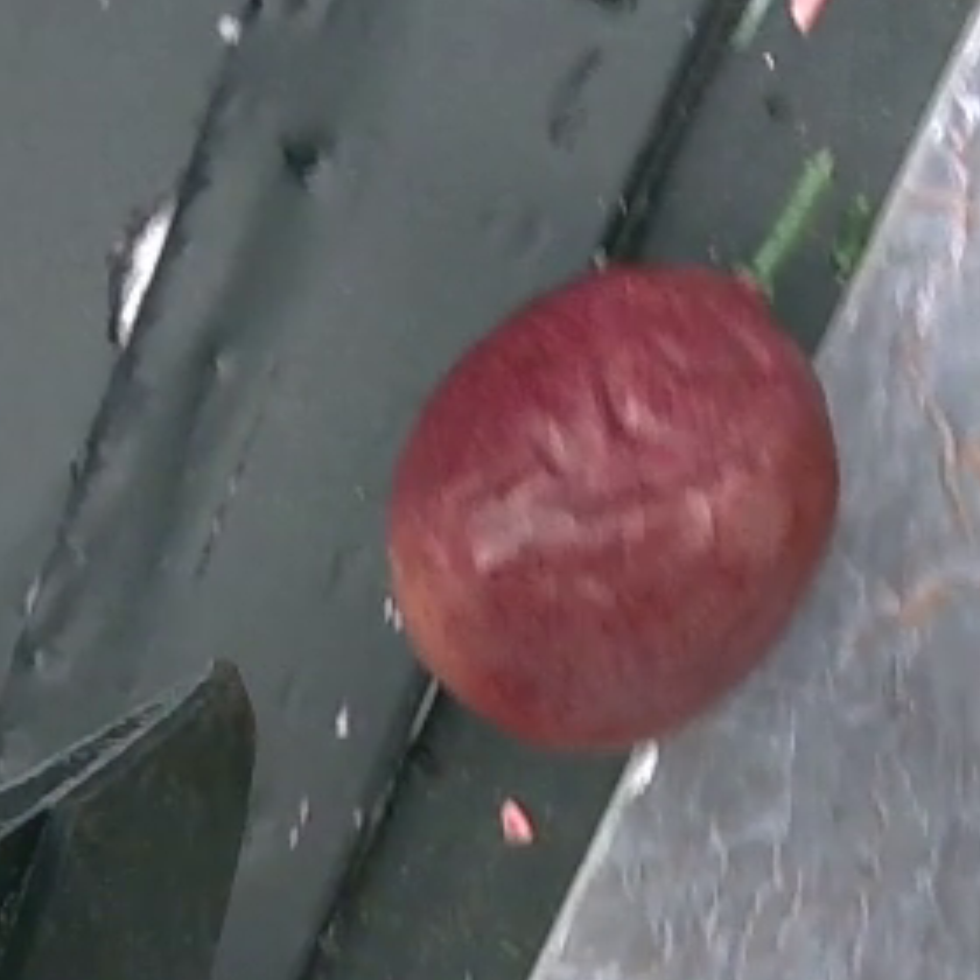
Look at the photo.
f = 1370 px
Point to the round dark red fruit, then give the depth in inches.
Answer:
(610, 509), 6.4 inches
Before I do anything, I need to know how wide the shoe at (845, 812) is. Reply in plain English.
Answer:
This photo doesn't show any shoe.
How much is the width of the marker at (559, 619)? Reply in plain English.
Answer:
The camera can't see the marker from here.
